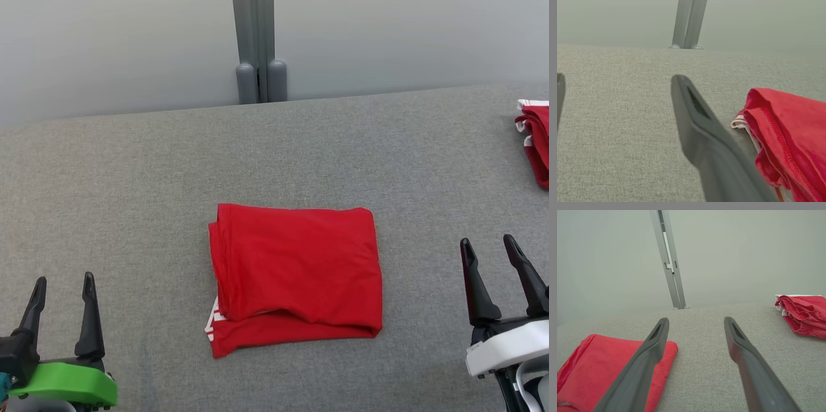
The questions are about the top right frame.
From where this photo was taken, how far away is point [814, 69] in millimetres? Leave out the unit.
503
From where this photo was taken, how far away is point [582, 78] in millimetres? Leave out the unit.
345
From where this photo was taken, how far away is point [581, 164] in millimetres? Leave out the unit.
239
